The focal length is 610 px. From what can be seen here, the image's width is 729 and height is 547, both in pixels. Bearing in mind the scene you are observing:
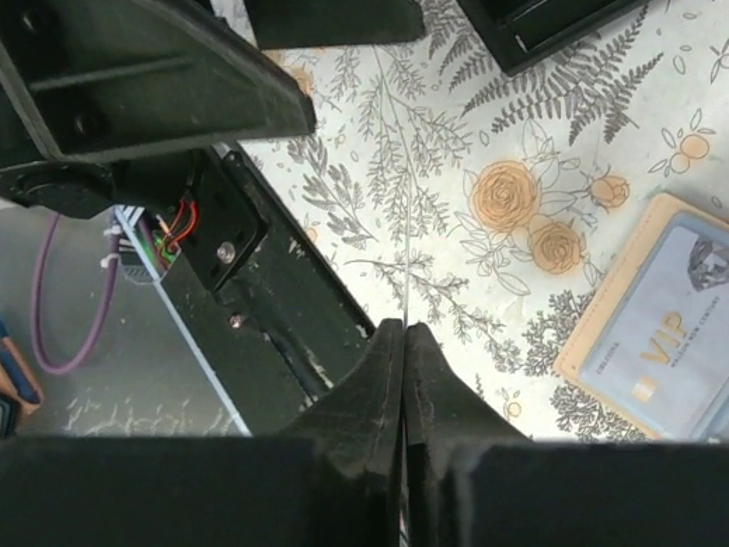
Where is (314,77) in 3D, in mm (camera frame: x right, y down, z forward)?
(-33, -132, 409)

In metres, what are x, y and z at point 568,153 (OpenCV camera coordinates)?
(0.107, -0.063, 0.310)

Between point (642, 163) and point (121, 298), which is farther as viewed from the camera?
point (121, 298)

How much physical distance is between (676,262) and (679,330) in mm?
31

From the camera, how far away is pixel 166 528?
3.2 cm

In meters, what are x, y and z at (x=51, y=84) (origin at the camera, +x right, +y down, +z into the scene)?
(-0.087, -0.052, 0.173)

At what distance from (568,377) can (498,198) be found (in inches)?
4.08

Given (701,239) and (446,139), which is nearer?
(701,239)

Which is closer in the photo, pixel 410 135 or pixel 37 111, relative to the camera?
pixel 37 111

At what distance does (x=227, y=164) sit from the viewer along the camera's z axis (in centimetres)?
44.9

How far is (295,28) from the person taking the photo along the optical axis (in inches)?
9.15

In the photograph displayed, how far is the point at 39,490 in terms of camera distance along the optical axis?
0.110ft

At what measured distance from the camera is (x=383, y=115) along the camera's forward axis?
0.377 meters

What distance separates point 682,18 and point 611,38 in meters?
0.033

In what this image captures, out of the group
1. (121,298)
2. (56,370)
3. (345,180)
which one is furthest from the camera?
(56,370)

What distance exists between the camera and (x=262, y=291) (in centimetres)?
42.8

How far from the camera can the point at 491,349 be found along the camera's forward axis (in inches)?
13.17

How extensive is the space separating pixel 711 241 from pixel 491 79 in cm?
14.8

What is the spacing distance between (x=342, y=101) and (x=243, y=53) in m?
0.246

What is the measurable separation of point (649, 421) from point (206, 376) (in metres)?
0.309

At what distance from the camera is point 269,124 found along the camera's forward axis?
16.4 cm

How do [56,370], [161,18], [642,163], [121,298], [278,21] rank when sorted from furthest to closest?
[56,370]
[121,298]
[642,163]
[278,21]
[161,18]

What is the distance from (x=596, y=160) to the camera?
302 millimetres
